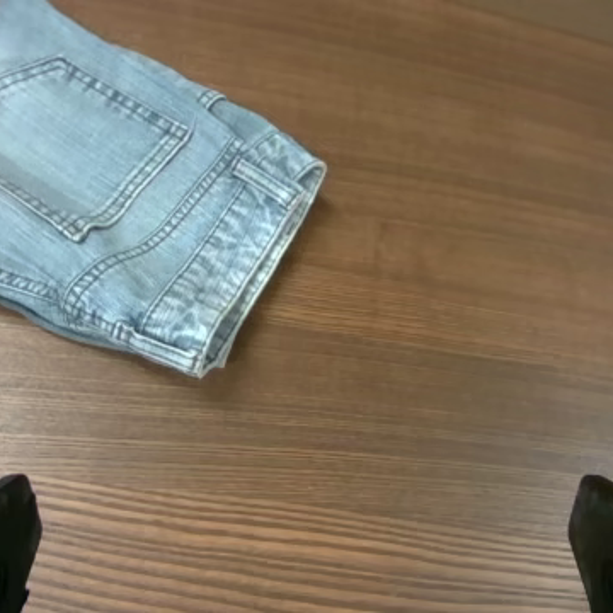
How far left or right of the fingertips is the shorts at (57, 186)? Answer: left: 166 millimeters
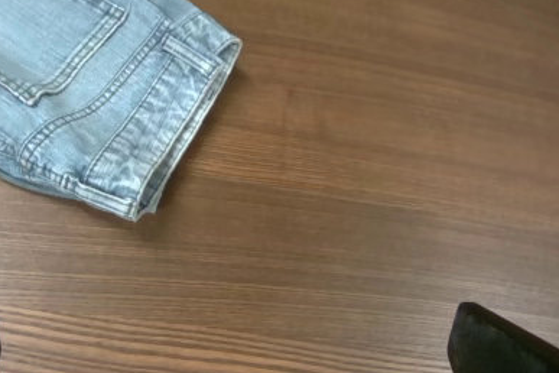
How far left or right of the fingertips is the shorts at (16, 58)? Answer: left: 164 millimeters
